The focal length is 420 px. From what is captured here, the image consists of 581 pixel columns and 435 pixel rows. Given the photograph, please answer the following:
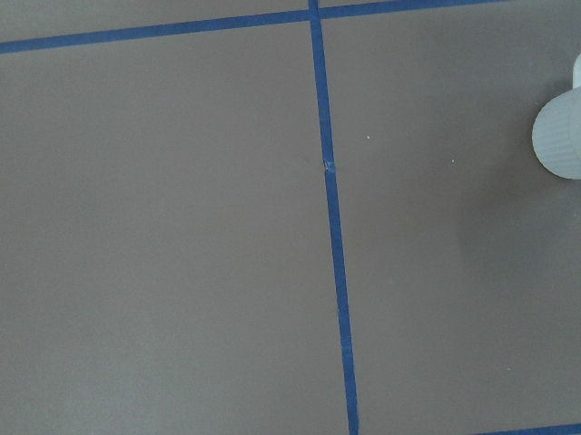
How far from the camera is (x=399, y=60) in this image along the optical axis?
376 millimetres

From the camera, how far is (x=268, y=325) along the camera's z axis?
38.5cm

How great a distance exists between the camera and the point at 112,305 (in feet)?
1.263

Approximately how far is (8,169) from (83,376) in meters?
0.200

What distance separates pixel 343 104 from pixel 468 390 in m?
0.285

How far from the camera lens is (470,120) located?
14.88 inches

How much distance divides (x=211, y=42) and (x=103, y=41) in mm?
97

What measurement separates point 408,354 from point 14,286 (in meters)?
0.364

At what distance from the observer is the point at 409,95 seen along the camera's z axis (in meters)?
0.377

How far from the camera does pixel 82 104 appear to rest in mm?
378

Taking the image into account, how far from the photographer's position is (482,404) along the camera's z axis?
0.387 metres

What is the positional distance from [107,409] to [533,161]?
449 mm

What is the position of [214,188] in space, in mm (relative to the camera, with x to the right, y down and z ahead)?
(-69, -28, 381)

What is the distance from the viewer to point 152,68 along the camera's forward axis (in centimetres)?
37.6

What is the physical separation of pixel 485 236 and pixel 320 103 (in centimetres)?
19.0

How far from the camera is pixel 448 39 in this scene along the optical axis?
14.76 inches

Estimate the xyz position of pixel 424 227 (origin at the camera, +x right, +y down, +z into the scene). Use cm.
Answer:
(12.1, 0.6, 38.2)

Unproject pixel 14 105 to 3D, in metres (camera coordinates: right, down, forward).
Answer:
(-0.249, -0.103, 0.378)
